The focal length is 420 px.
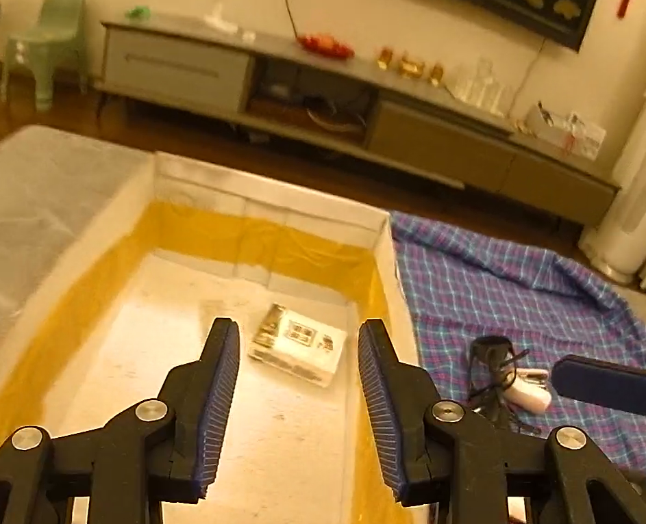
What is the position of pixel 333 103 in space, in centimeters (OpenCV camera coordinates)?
(4.9, -66.8, 170.7)

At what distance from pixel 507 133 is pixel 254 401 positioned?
5.040ft

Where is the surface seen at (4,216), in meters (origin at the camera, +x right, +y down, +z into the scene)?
(-0.368, -0.045, 0.388)

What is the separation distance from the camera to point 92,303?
0.302 meters

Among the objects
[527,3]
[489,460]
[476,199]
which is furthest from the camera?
[476,199]

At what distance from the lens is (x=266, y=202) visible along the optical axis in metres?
0.385

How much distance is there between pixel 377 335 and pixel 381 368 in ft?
0.046

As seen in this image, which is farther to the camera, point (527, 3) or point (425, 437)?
point (527, 3)

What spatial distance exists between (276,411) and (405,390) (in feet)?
0.866

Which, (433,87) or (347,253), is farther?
(433,87)

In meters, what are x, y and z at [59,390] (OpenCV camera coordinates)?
(-0.192, 0.101, 0.261)

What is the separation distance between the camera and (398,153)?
1572mm

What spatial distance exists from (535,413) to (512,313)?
6.33 inches

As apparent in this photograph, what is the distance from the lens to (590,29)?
1475 millimetres

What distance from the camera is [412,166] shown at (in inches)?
62.94

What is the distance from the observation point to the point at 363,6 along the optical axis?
60.74 inches

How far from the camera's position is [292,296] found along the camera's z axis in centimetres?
42.8

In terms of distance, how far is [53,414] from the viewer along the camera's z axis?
24.8 centimetres

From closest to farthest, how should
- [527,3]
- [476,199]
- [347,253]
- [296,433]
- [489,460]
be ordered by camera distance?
[489,460], [296,433], [347,253], [527,3], [476,199]

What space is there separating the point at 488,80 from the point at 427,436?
1.776 m

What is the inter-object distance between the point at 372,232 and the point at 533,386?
23.9 centimetres

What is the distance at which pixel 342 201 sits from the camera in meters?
0.381
